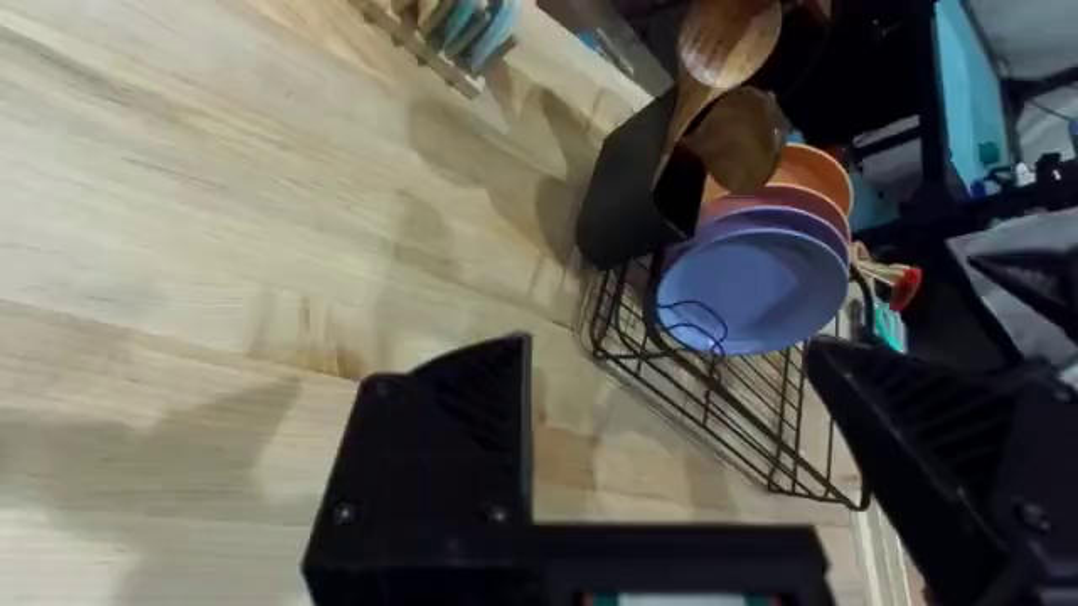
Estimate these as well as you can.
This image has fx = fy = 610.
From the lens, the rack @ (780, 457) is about 748 millimeters away.
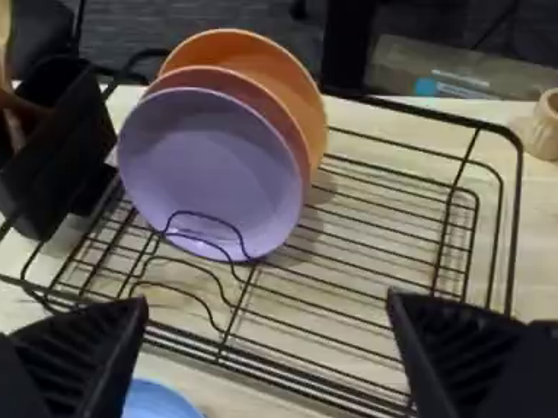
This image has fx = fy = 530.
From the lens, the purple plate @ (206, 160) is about 486 millimeters away.
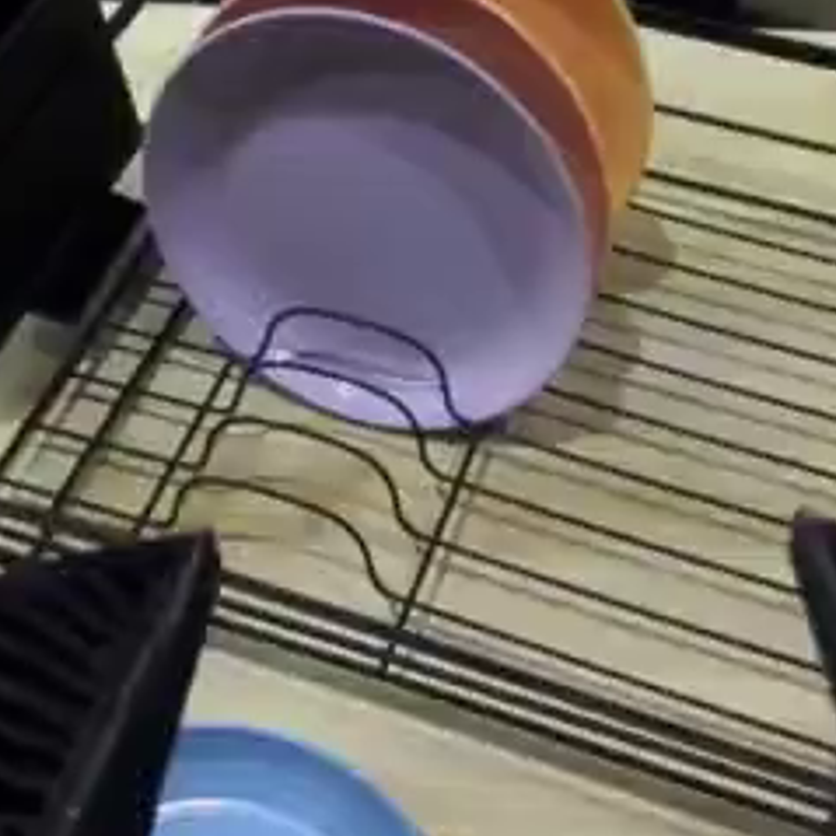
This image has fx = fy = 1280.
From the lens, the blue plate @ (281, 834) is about 437 millimeters away.
